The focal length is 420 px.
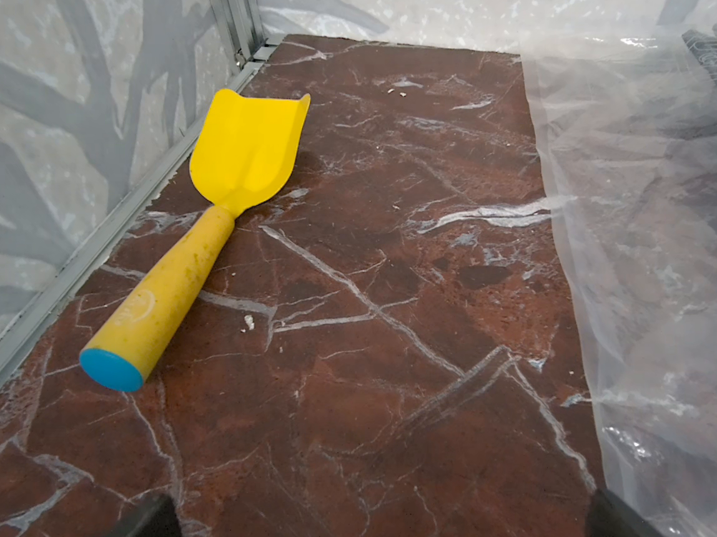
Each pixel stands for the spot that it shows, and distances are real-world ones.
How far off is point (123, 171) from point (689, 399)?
38.7cm

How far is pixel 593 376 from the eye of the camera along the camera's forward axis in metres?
0.178

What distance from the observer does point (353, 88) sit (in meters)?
0.337

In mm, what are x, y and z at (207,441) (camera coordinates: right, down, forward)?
(-62, 67, 176)

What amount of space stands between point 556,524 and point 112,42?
385mm

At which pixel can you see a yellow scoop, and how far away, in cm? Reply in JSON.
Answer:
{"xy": [239, 163], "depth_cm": 26.1}

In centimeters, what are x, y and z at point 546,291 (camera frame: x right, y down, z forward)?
(9.6, 1.1, 20.7)

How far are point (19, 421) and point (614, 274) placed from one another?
0.286 metres

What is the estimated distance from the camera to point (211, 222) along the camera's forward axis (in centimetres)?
23.1

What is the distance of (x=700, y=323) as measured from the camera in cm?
18.8

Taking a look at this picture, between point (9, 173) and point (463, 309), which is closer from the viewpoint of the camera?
point (463, 309)

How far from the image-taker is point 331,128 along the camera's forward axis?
1.010 feet

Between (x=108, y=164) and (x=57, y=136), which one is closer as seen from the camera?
(x=57, y=136)

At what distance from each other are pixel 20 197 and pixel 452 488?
299mm

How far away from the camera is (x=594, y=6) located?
34.3cm

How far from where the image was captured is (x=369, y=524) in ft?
0.500

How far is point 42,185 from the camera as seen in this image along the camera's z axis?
0.287 meters

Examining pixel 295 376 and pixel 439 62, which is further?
pixel 439 62
